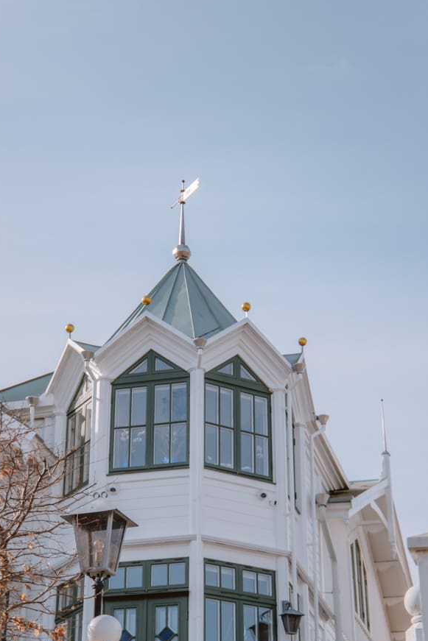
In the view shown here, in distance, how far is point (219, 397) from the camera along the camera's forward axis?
20.1m

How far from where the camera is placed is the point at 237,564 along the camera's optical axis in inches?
752

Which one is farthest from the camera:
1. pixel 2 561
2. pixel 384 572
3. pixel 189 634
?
pixel 384 572

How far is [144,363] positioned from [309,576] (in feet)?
14.5

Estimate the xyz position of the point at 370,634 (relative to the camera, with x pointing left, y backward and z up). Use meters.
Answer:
(-3.31, -26.52, -6.65)

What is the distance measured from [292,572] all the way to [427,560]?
10.7 metres

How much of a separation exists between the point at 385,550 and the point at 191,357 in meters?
10.2

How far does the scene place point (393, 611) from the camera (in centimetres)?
3130

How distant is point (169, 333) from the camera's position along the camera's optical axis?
66.3 ft

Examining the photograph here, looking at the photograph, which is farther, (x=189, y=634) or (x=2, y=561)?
(x=189, y=634)

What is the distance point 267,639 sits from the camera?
61.7 feet

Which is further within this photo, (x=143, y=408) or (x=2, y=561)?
(x=143, y=408)

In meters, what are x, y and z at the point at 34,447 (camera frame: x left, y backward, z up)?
(2.96, -20.60, -2.10)

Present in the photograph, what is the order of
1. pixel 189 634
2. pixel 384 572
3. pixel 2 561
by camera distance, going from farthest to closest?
pixel 384 572, pixel 189 634, pixel 2 561

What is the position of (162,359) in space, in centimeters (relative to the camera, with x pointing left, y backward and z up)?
(83, -2026, -63)

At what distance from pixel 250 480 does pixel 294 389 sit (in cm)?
205

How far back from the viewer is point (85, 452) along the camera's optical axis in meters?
20.1

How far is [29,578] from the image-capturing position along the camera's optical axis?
1594 cm

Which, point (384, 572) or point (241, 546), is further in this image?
point (384, 572)

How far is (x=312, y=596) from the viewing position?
20947mm

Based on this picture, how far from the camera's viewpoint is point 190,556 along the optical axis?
1868 centimetres

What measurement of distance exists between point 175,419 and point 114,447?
1.09 m

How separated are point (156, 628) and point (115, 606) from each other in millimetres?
724
